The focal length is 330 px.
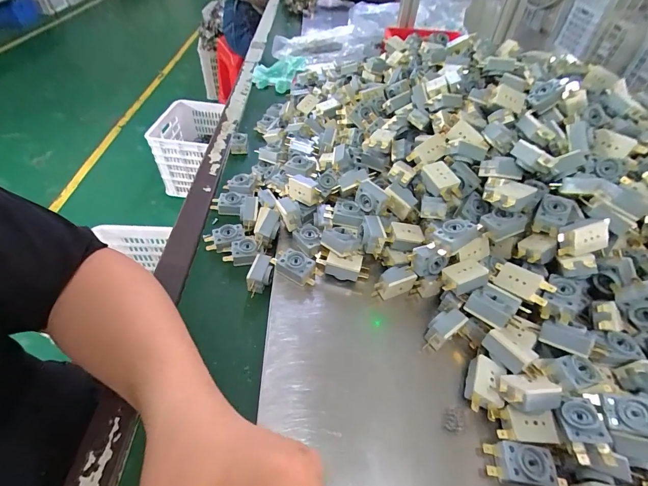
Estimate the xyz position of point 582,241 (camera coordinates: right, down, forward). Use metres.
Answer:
(0.242, -0.001, 0.310)

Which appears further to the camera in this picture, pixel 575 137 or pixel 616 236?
pixel 575 137

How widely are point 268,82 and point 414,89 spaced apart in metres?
0.40

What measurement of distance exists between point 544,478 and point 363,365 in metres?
0.15

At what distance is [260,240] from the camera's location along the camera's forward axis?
15.54 inches

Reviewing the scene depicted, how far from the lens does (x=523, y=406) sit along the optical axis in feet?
0.83

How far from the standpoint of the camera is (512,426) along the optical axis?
268mm

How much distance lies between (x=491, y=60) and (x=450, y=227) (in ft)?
1.02

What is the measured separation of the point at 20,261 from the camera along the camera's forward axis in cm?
24.7

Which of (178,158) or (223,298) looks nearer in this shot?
(223,298)

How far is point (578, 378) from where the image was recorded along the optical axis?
276mm

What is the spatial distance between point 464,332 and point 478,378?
0.06m

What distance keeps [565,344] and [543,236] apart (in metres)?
0.11

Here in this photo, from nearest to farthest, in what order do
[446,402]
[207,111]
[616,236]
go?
[446,402] → [616,236] → [207,111]

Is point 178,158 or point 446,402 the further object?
point 178,158

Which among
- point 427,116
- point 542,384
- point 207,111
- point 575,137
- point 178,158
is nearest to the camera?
point 542,384

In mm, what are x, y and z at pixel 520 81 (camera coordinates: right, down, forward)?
(277, -227, 465)

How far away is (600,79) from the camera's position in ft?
1.71

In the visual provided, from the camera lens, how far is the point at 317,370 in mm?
299

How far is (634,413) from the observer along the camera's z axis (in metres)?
0.25

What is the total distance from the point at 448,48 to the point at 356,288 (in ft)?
1.51

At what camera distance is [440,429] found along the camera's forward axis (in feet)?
0.91

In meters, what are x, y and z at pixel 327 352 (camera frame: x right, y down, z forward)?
(0.004, 0.103, 0.311)
